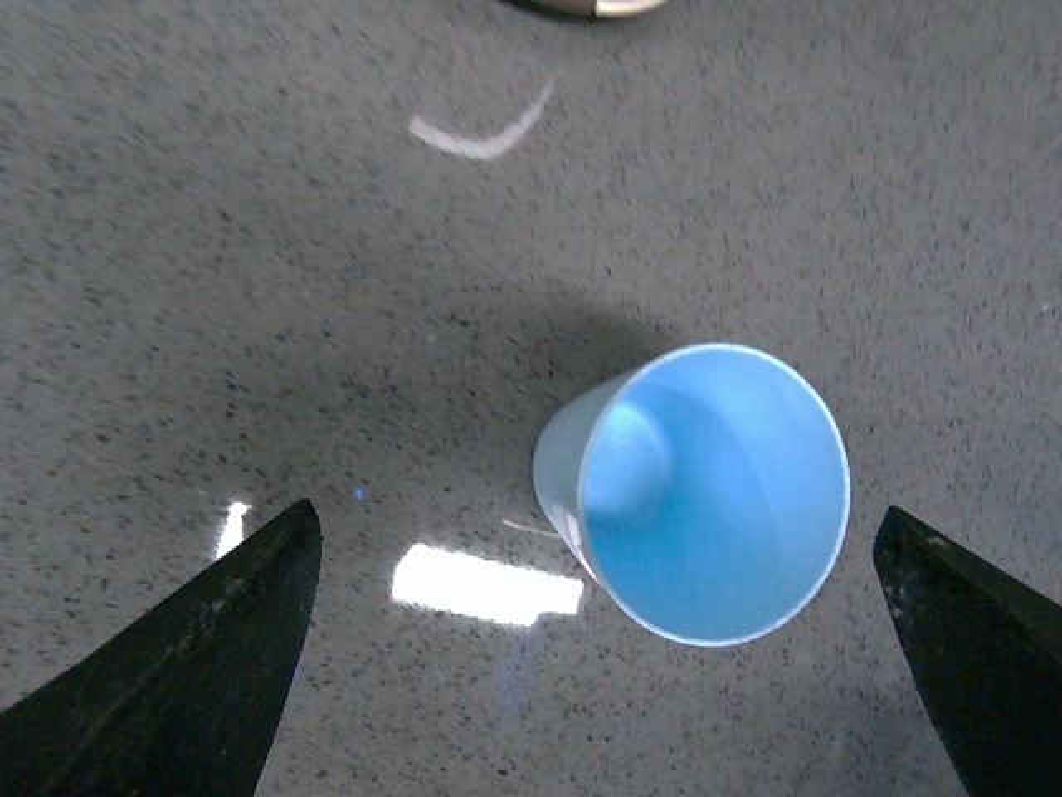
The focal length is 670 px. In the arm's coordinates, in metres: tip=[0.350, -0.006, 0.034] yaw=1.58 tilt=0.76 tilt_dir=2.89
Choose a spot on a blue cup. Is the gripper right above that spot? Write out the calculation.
Blue cup: at (691, 477)
Going straight down, the gripper lands at: (457, 536)
Error right in the image: about 0.080 m
Error up in the image: about 0.022 m
Image right, in the arm's axes = (cos(yaw), sin(yaw)) = (cos(1.58), sin(1.58)) = (-0.009, 1.000)
Image up, in the arm's axes = (-sin(yaw), cos(yaw)) = (-1.000, -0.009)
Move = error right * image right + error up * image up = 0.080 * (-0.009, 1.000) + 0.022 * (-1.000, -0.009) = (-0.023, 0.080) m
New position = tip + move = (0.350, -0.006) + (-0.023, 0.080) = (0.327, 0.074) m
Length of the move = sqrt((-0.023)^2 + 0.080^2) = 0.083 m
Lined up (within 0.02 m)? 0.083 >= 0.02, so no
